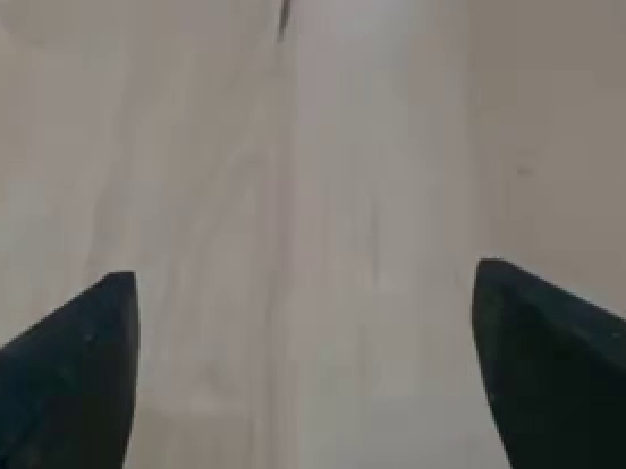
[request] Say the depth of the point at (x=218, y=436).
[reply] Looks like 14.3 cm.
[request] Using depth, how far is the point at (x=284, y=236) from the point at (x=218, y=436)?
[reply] About 4.9 cm.
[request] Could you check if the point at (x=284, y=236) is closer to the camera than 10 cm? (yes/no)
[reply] No
